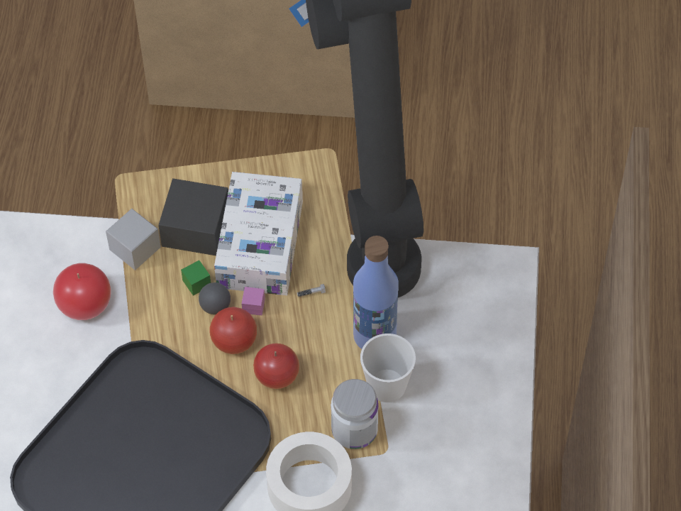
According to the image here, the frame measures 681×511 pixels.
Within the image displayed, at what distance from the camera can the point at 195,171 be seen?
2.79m

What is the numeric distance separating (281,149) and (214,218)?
1.01m

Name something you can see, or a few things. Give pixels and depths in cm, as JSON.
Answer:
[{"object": "box", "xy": [193, 216], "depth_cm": 267.8}, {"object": "cube", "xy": [195, 277], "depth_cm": 265.9}]

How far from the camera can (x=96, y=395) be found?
8.498 feet

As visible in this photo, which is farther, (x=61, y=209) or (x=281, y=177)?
(x=61, y=209)

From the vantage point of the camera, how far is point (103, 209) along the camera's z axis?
11.809ft

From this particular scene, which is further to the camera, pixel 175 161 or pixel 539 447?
pixel 175 161

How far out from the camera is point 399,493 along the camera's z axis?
2.51 meters

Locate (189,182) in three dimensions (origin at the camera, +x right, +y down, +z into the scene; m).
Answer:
(-0.215, -0.104, 2.709)

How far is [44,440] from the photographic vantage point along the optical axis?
2555 mm

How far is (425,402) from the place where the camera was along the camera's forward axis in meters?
2.59

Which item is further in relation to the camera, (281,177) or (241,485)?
(281,177)

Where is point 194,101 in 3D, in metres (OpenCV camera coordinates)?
(-0.286, -0.301, 3.703)

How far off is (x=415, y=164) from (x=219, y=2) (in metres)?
0.51

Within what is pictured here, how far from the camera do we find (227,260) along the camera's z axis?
263.7 cm

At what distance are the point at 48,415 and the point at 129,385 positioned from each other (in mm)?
116

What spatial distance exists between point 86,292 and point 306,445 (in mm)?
376

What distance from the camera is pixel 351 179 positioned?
363.3cm
